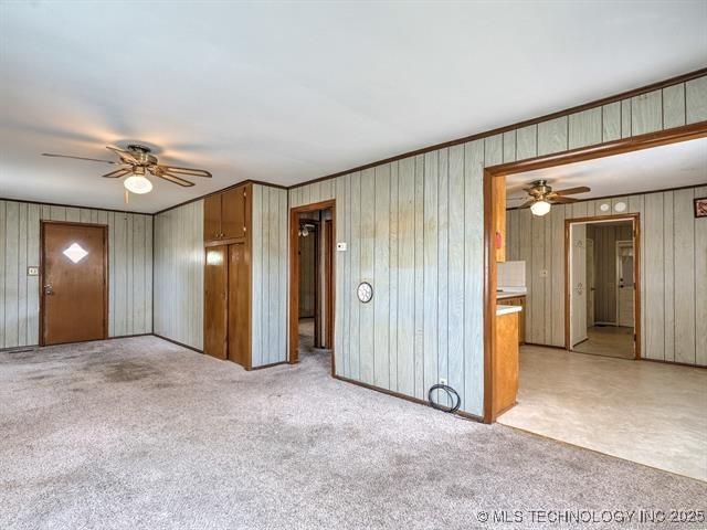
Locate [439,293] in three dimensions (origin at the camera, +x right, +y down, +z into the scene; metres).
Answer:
(0.83, 0.27, 3.64)

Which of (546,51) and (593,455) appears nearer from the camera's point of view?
(546,51)

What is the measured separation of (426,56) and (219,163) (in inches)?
115

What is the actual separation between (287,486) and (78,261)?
22.5 feet

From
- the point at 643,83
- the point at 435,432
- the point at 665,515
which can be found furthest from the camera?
the point at 435,432

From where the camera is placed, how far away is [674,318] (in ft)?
18.0

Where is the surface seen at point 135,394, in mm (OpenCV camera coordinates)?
(-2334, 1389, 4020)

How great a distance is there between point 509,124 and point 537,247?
14.2ft

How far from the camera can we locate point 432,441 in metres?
2.92

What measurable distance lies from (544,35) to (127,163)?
3.68 meters

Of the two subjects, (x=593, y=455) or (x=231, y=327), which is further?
(x=231, y=327)

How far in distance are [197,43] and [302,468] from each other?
2.66 metres

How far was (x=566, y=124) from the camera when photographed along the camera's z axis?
290cm

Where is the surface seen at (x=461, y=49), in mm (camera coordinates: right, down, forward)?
(602, -1207, 2100)

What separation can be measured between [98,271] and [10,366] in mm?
2379

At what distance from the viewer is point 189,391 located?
4.13m

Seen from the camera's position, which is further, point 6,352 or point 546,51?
point 6,352

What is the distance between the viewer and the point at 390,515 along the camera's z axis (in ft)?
6.71

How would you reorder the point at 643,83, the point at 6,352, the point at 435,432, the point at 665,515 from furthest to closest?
1. the point at 6,352
2. the point at 435,432
3. the point at 643,83
4. the point at 665,515

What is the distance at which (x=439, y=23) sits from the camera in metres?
1.89

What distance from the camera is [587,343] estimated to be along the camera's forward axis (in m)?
7.06

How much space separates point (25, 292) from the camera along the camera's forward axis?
6523mm

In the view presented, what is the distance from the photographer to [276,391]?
13.6ft
